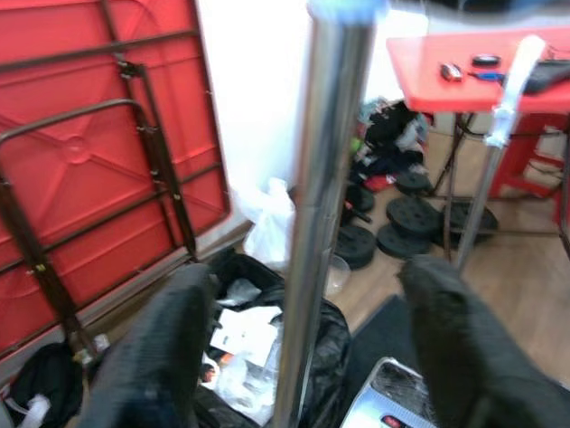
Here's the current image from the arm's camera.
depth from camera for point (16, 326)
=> 86.7 cm
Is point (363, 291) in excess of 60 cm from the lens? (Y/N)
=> Y
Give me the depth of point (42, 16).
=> 74.1 cm
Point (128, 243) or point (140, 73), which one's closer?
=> point (140, 73)
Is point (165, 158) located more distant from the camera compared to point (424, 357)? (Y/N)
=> Y
